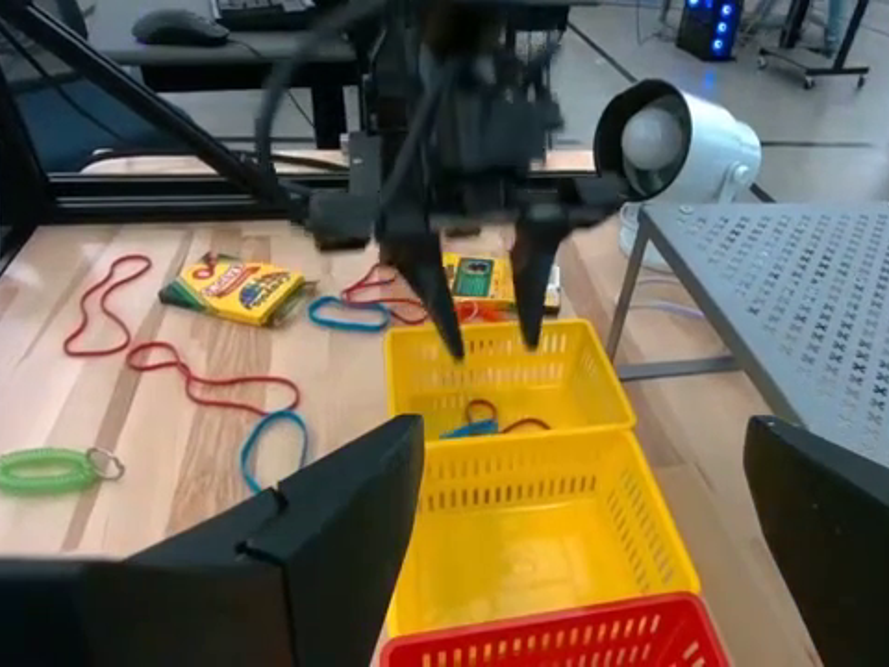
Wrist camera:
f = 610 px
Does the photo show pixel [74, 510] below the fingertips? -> yes
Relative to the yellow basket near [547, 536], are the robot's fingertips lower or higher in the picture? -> higher
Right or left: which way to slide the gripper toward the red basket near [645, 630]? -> right
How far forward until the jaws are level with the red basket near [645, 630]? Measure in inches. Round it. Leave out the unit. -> 5
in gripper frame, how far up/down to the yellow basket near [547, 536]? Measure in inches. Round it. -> down by 8
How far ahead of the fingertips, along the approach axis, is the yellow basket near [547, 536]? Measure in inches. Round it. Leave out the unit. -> 8
